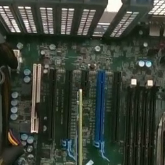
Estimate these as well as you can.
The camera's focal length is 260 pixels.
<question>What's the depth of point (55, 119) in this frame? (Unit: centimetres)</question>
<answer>32.6</answer>
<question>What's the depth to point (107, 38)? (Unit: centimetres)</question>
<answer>34.1</answer>
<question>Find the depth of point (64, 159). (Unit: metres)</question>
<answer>0.322</answer>
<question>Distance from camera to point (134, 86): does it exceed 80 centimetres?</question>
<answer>no</answer>
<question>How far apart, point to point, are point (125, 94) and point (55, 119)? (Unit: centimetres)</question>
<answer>9.6</answer>
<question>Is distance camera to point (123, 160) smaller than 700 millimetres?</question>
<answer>yes</answer>
